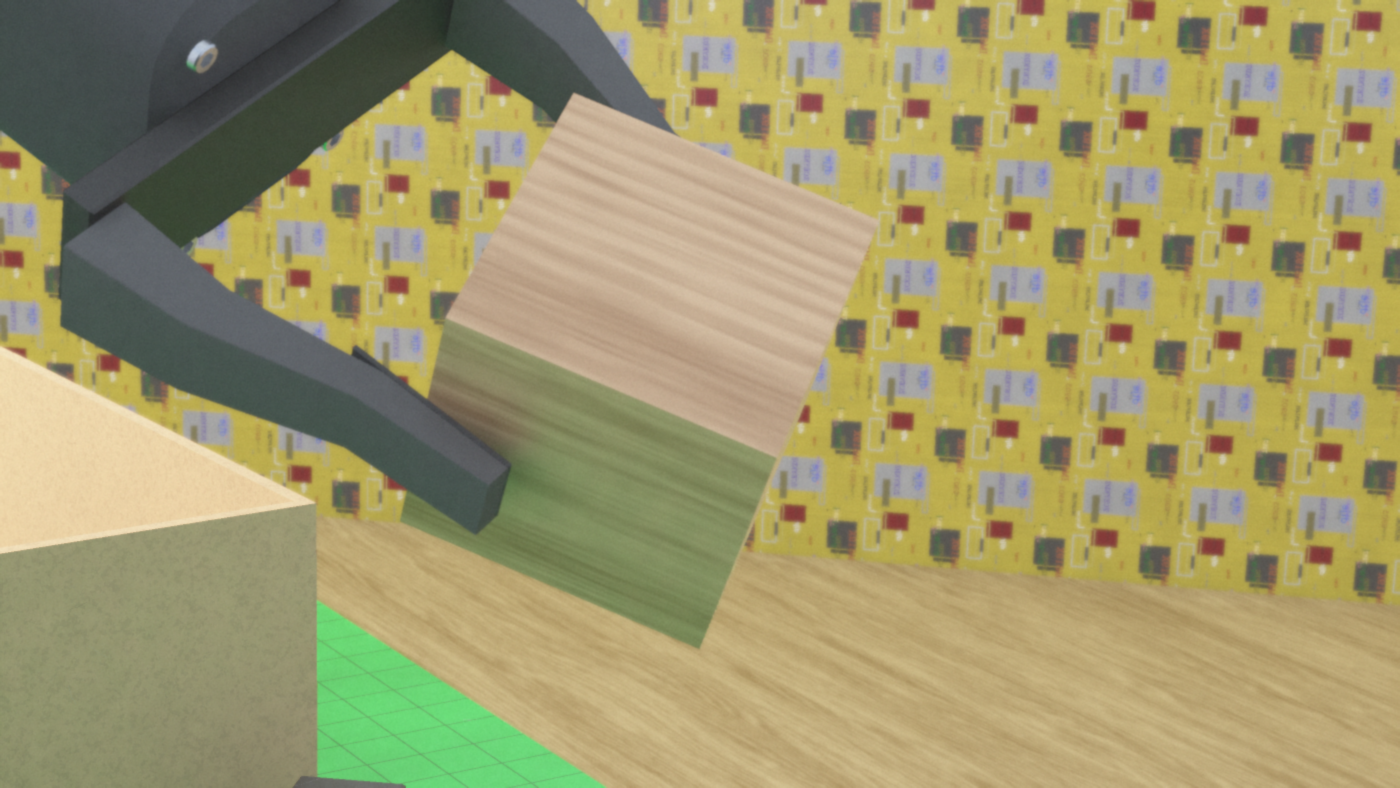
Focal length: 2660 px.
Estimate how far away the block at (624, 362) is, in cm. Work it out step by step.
True span ≈ 6.7 cm
Opposite edges: (533, 577), (714, 152)
Span in the image = √((714 - 533)² + (577 - 152)²) = 462 px
Depth = focal length × true span / span in the image = 2660 × 6.7 / 462 = 38.6 cm
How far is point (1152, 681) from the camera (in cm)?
383.4
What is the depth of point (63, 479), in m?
1.03
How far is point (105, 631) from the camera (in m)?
0.84
